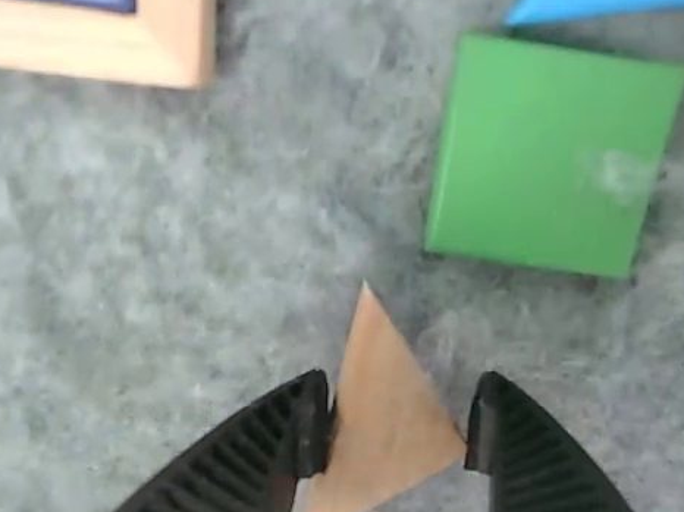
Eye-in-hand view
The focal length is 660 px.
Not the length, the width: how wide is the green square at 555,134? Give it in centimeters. 3.6
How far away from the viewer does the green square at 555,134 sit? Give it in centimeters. 10.6
